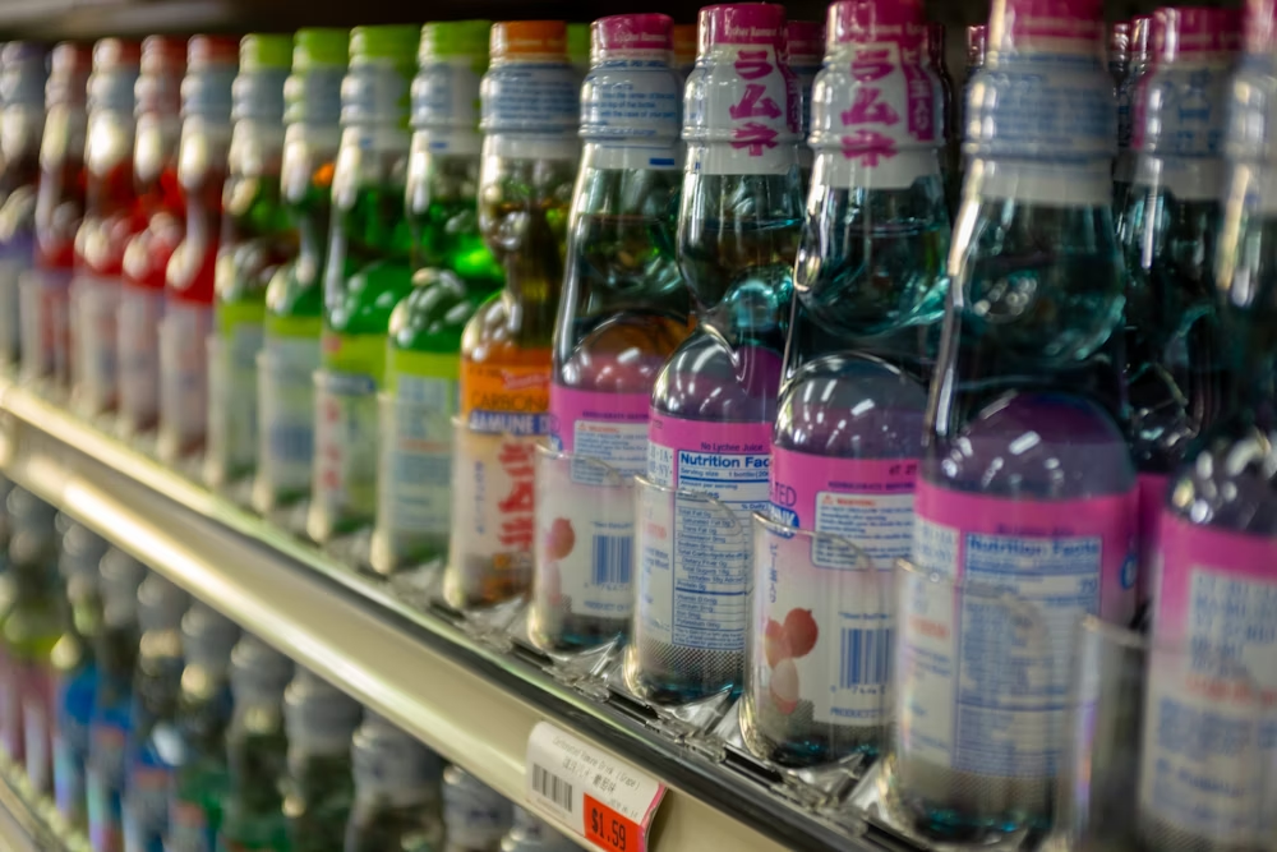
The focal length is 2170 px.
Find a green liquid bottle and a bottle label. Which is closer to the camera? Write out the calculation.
Green liquid bottle: at (433, 296), depth ≈ 83.8 cm
Bottle label: at (971, 636), depth ≈ 56.6 cm
Comparison: 56.6 < 83.8
Answer: bottle label
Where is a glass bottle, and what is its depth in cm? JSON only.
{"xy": [612, 331], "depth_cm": 73.3}
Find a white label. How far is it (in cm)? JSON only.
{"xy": [286, 411], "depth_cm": 94.4}
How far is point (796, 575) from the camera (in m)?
0.61
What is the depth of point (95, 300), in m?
1.15
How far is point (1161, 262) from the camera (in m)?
0.61
